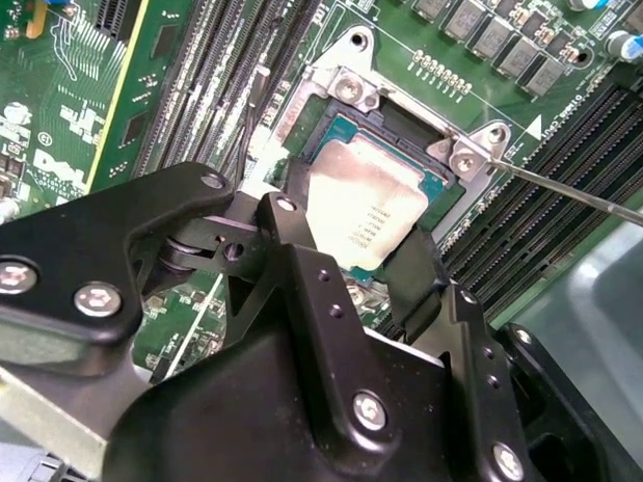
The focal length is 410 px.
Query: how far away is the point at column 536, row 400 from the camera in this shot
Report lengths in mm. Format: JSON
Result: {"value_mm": 100}
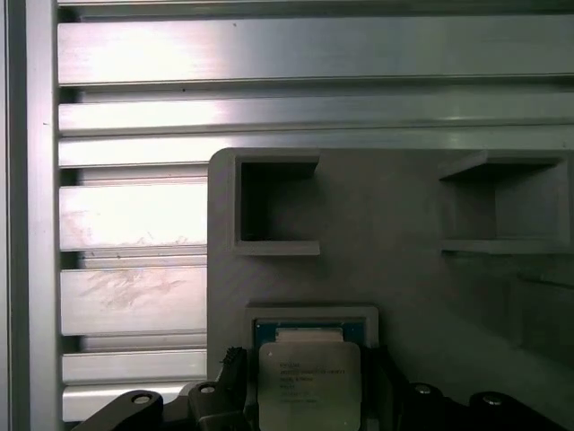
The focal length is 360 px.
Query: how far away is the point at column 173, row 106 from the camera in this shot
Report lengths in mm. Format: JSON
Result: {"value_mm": 173}
